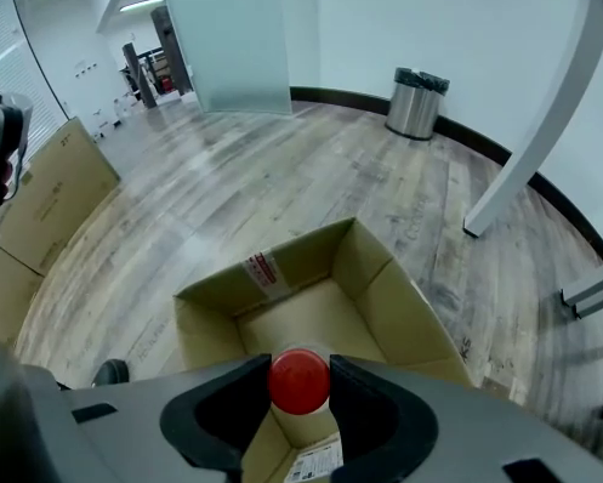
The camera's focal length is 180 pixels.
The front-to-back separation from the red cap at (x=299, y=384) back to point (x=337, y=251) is 232 millimetres.
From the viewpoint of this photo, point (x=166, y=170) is 741 millimetres away.
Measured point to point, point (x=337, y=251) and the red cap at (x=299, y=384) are 247 millimetres apart.
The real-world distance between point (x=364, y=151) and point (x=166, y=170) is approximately 871 millimetres.
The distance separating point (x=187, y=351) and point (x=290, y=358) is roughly 172 millimetres.
